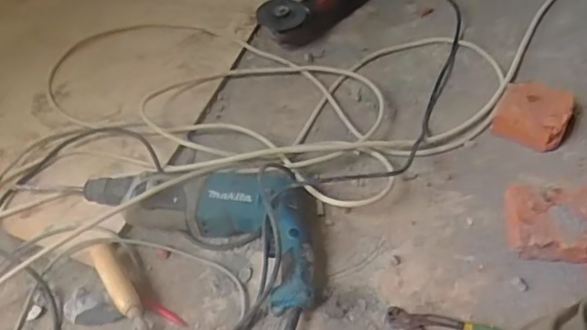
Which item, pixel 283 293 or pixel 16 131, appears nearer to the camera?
pixel 283 293

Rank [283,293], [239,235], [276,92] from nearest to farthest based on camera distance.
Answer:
[283,293] < [239,235] < [276,92]

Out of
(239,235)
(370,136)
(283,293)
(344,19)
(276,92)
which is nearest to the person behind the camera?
(283,293)

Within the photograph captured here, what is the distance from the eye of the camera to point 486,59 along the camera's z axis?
3.368 feet

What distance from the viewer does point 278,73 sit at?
1.044 m

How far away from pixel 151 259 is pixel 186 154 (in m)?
0.184

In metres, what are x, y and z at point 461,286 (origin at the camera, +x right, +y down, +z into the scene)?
(0.229, 0.167, 0.762)

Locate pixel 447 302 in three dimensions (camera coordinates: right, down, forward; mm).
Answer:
(207, 185, 750)

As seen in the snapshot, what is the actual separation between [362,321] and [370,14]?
2.128 ft

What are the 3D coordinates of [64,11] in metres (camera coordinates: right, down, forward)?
(-0.495, -0.332, 1.171)

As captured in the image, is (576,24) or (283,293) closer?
(283,293)

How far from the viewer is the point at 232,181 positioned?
0.813 metres

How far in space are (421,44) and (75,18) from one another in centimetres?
71.5

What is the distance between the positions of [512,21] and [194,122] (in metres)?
0.656

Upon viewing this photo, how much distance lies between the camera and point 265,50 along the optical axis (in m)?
1.058

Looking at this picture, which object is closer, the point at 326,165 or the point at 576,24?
the point at 326,165

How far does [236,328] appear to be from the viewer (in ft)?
2.390

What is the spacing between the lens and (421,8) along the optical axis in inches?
45.81

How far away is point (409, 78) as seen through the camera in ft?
3.339

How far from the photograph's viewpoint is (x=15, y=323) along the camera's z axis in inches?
29.52

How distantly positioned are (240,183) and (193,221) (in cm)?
9.1

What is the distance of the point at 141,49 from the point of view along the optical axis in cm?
108.3

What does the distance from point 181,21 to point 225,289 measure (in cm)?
60.0
